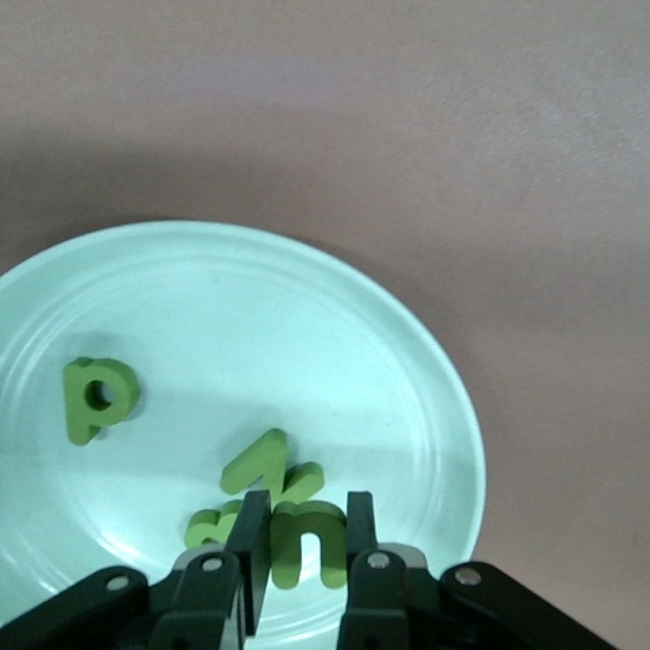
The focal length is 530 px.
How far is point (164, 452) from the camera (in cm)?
20.2
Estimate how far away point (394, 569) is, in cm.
11.4
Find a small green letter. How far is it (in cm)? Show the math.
Location: (100, 389)
Endpoints: (65, 401), (136, 401)
Span in the image = 136 - 65 = 71 px
Real span: about 2.5 cm
Depth = focal length * real span / span in the image = 530 * 2.5 / 71 = 18.7 cm
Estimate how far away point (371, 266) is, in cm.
19.0
